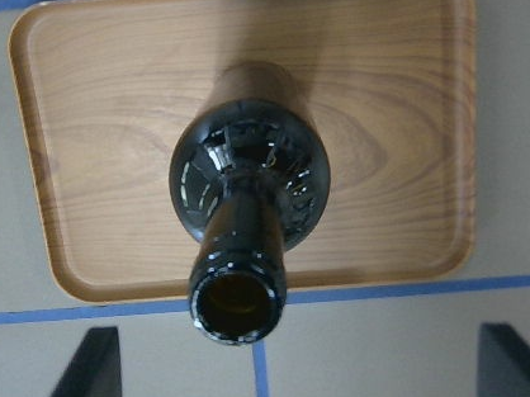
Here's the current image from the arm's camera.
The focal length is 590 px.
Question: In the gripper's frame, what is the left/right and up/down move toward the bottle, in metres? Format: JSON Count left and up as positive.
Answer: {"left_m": 0.012, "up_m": 0.033}

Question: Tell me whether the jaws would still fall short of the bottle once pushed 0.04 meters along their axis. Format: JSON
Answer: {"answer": true}

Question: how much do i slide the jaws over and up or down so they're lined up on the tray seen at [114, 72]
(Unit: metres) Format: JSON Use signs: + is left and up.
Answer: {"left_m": 0.105, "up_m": 0.070}

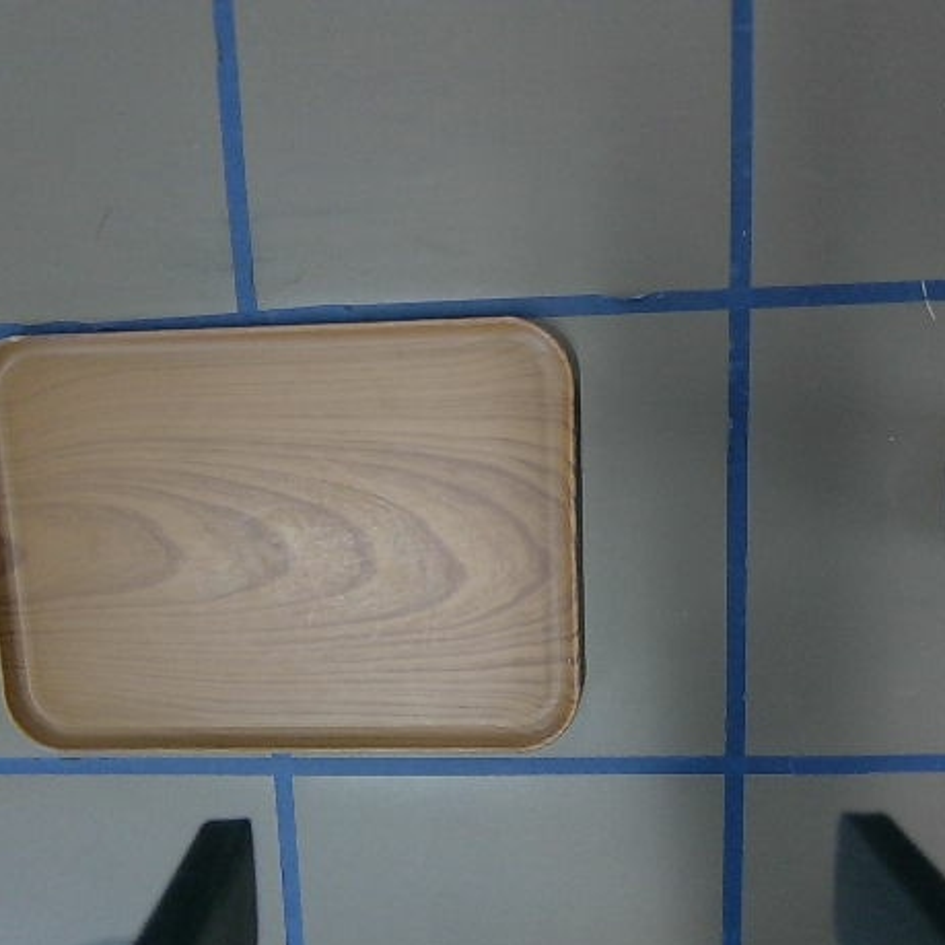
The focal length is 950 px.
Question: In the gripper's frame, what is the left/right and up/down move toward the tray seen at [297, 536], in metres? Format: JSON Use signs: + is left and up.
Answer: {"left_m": 0.099, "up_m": 0.002}

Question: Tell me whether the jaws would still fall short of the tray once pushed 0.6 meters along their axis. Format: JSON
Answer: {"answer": false}

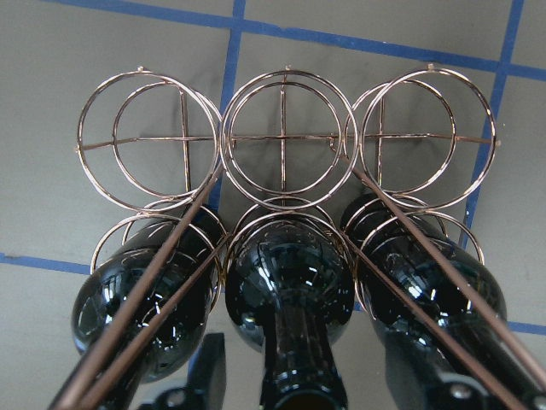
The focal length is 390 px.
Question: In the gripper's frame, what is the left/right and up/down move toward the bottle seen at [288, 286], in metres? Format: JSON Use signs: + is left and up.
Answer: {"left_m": 0.006, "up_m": 0.019}

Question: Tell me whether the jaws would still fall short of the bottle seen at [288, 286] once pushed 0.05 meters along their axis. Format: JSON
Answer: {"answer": false}

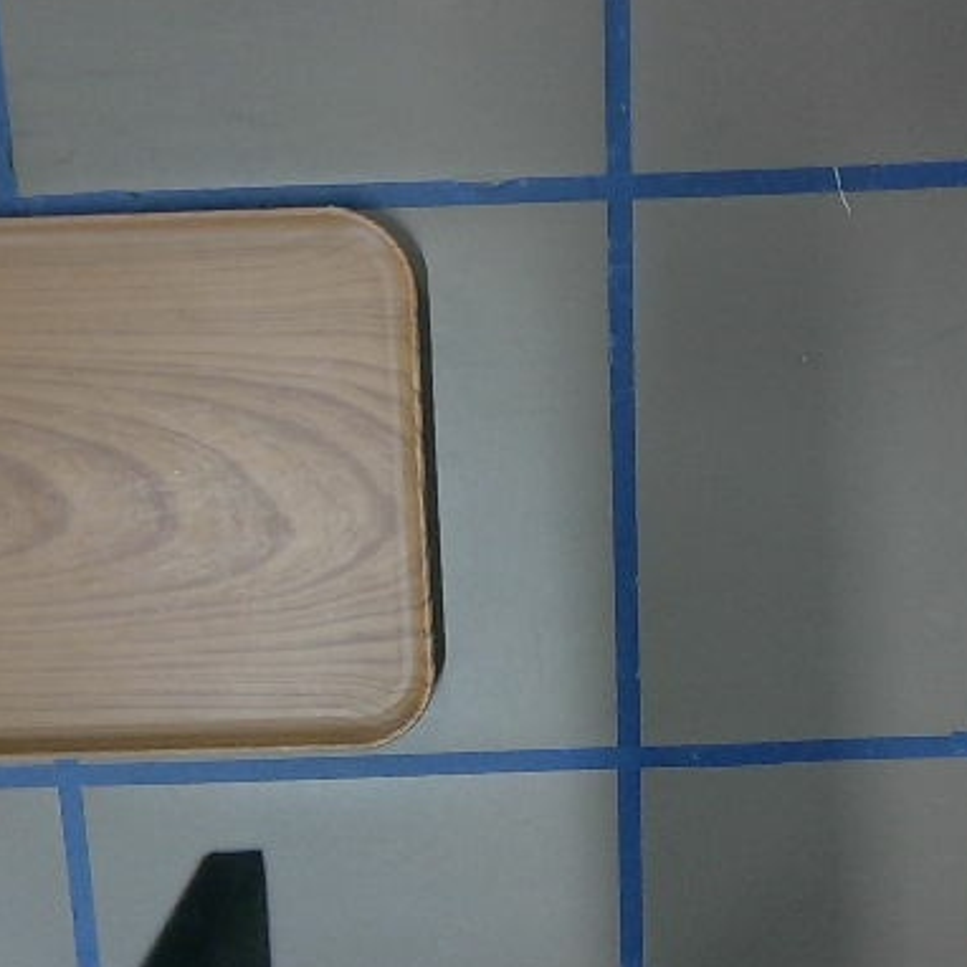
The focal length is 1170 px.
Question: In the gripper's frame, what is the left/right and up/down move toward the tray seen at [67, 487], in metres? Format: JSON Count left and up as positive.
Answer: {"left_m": 0.201, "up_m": 0.010}

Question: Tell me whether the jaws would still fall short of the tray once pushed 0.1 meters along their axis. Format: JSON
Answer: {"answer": true}

